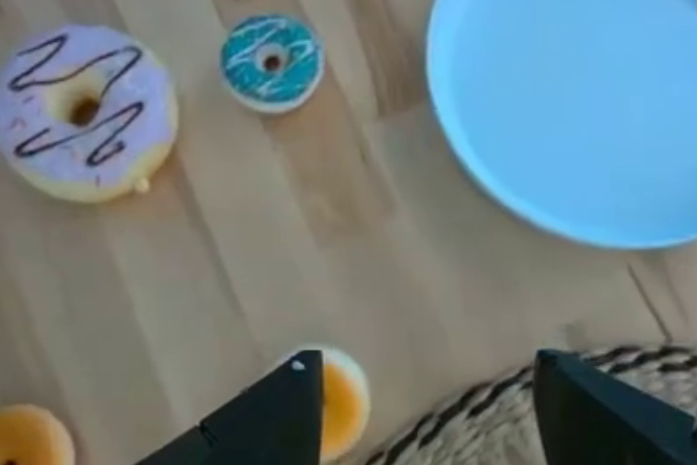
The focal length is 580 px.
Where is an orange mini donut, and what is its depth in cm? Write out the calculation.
Location: (338, 402)
Edge pixels: (321, 344), (353, 447)
Apparent size = sqrt((353 - 321)**2 + (447 - 344)**2) = 108 px
True size ~ 4.6 cm
Distance from the camera = focal length * true size / apparent size = 580 * 4.6 / 108 = 24.7 cm
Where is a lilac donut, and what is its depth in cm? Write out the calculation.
Location: (82, 89)
Edge pixels: (83, 25), (83, 202)
Apparent size = 202 - 25 = 177 px
True size ~ 8.3 cm
Distance from the camera = focal length * true size / apparent size = 580 * 8.3 / 177 = 27.2 cm
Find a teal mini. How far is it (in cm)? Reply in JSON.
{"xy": [269, 60], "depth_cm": 26.4}
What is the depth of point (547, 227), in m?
0.259
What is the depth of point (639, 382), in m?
0.255
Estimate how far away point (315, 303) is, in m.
0.264
